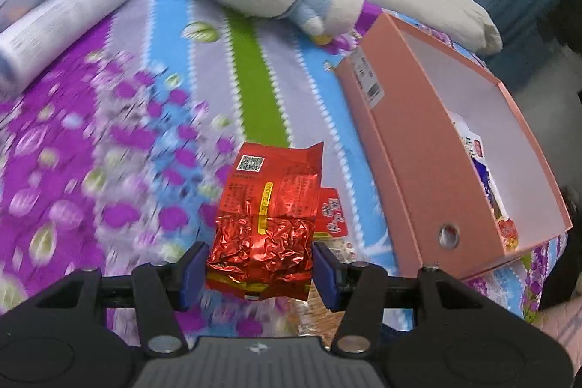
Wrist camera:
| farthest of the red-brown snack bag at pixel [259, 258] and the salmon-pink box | The salmon-pink box |
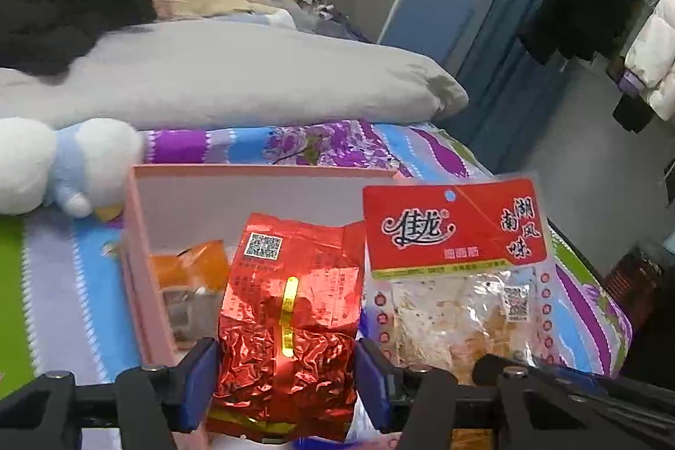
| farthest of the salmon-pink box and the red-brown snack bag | The salmon-pink box |
